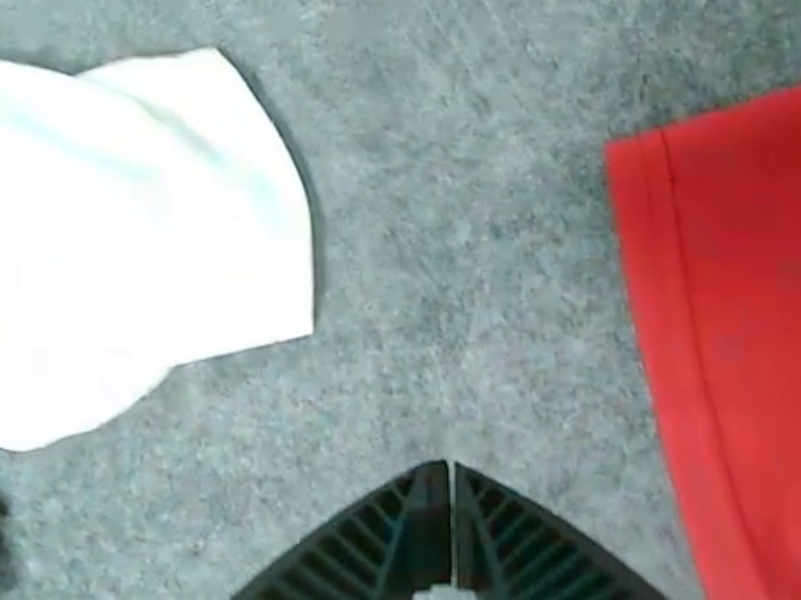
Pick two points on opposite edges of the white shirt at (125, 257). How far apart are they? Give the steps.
Physical size ~ 11.1 cm
Edge pixels: (125, 58), (125, 409)
Size in pixels = 409 - 58 = 351 px
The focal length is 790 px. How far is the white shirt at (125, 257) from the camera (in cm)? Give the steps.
Depth = focal length * physical size / size in pixels = 790 * 11.1 / 351 = 25.0 cm
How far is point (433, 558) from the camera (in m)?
0.121
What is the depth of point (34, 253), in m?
0.244
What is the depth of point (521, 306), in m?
0.233
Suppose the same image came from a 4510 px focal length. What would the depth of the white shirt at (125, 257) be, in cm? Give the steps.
Depth = focal length * physical size / size in pixels = 4510 * 11.1 / 351 = 142.6 cm
